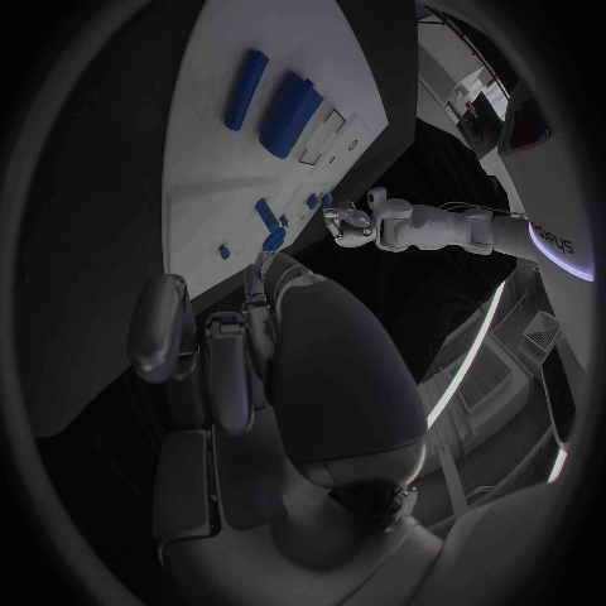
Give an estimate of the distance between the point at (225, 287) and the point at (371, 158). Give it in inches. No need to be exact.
Around 19 in.
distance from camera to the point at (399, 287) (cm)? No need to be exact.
Looks like 82 cm.
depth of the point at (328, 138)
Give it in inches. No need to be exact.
Roughly 7 in from the viewpoint.
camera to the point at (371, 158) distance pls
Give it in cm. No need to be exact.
I'd estimate 39 cm.
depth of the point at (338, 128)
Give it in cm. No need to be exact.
Close to 17 cm.
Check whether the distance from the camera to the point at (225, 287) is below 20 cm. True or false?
False
